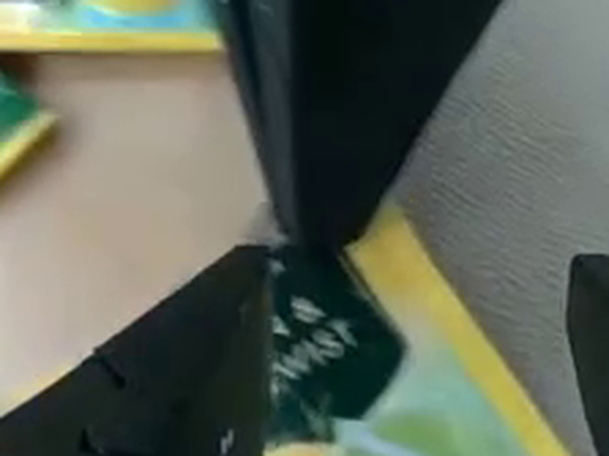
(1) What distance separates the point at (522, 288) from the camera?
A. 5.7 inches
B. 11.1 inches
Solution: A.
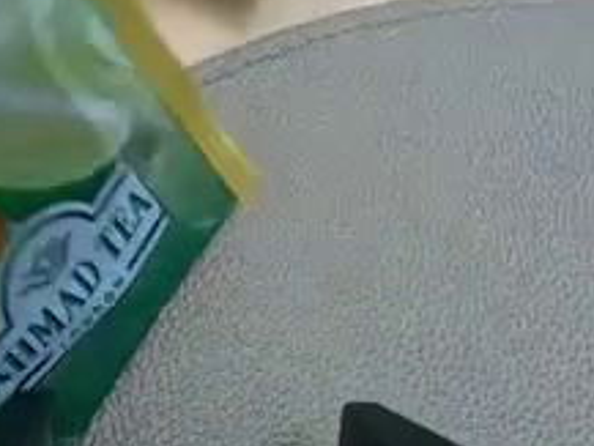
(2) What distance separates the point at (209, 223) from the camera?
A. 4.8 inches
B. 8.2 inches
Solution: A.
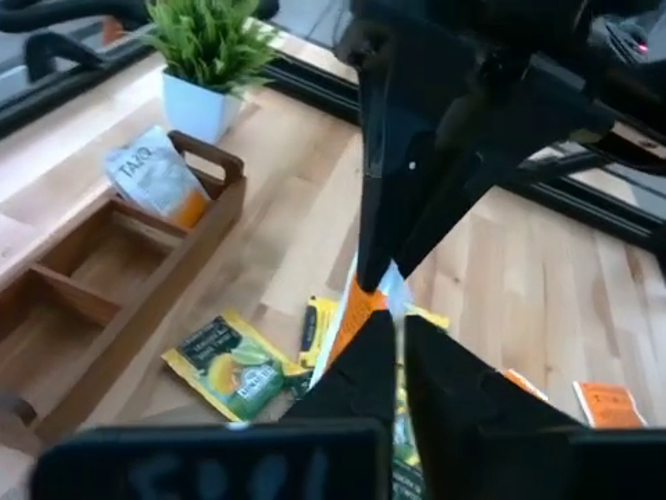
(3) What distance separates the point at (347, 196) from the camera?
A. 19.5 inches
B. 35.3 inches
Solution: A.
